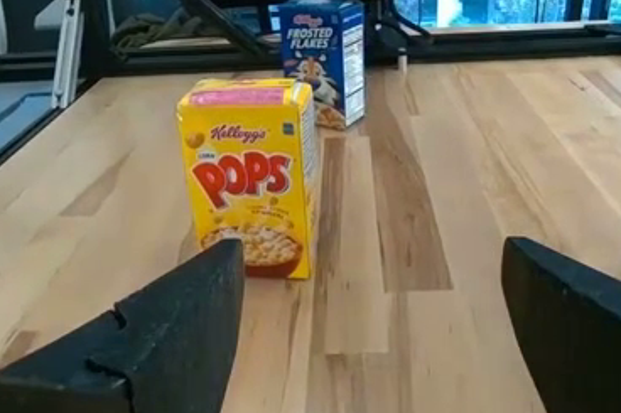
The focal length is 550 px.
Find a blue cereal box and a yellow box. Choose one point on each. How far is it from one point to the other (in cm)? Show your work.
Blue cereal box: at (323, 31), depth ≈ 52.7 cm
Yellow box: at (247, 134), depth ≈ 31.7 cm
Difference in the image plane ≈ 11.9 cm
Depth difference = 52.7 - 31.7 = 21.0 cm
Total distance = sqrt(difference in the image plane^2 + depth difference^2) = sqrt(11.9^2 + 21.0^2) = 24.1 cm
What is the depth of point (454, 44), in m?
0.776
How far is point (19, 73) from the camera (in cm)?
77.6
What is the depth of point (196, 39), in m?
0.899
